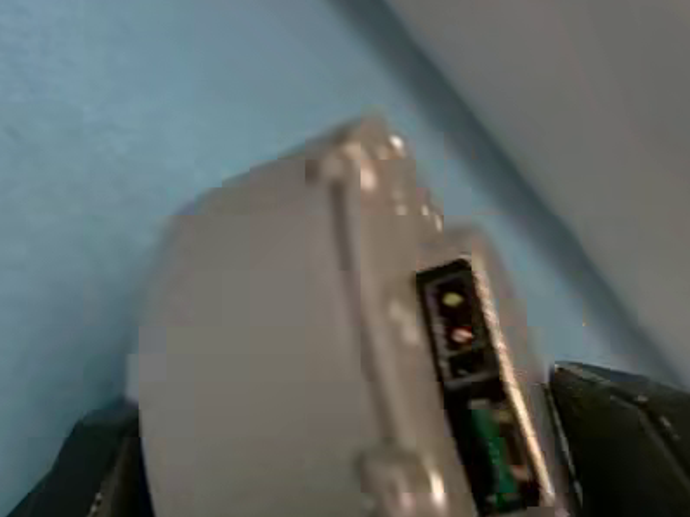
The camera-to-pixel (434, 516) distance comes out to 6.3 centimeters.
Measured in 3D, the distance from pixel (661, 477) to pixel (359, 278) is 3.7 centimeters.
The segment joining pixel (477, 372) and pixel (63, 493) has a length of 4.7 centimeters.
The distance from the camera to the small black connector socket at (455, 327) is 8.1 centimeters.
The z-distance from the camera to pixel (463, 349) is 8.0 centimeters.
